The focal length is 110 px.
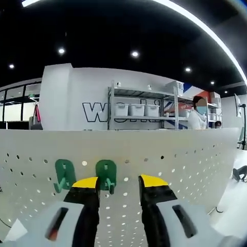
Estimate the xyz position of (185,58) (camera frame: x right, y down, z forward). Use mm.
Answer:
(1760, -1833, 2272)

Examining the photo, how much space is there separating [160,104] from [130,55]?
155.5cm

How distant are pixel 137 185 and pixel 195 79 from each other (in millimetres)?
4343

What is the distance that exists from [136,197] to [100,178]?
0.066 m

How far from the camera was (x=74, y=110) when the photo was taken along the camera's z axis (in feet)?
7.689

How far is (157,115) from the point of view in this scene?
219.5 cm

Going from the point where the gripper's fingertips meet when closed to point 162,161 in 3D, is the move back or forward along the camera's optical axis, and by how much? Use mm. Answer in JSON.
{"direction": "forward", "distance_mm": 19}

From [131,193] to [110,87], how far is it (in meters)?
2.598

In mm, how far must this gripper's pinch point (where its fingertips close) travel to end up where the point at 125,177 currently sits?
21

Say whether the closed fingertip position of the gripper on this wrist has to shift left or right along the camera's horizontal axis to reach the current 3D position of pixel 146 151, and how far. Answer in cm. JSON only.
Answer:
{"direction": "right", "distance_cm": 3.9}

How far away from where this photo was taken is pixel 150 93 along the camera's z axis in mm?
2319

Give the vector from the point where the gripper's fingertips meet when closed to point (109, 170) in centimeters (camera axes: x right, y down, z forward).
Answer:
(-0.7, 0.4, 0.0)

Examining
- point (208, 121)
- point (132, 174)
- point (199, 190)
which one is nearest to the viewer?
point (132, 174)

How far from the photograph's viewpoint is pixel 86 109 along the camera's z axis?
7.922 ft

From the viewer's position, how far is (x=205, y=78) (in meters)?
2.959

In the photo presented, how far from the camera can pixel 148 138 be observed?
5.31 inches

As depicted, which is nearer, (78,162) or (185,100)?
(78,162)

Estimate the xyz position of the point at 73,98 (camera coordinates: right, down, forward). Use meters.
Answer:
(-1.179, -0.586, 2.337)

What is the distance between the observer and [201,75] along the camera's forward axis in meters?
2.819

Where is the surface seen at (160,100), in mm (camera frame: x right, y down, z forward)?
(1050, -642, 2888)

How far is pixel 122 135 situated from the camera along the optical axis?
12.6cm

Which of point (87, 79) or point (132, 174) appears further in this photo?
point (87, 79)

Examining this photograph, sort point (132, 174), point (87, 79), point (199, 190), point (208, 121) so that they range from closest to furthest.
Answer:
point (132, 174)
point (199, 190)
point (87, 79)
point (208, 121)

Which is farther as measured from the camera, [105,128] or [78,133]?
[105,128]

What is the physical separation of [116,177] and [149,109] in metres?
2.119

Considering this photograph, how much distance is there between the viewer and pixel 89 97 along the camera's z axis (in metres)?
2.438

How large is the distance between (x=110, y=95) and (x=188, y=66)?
2595 millimetres
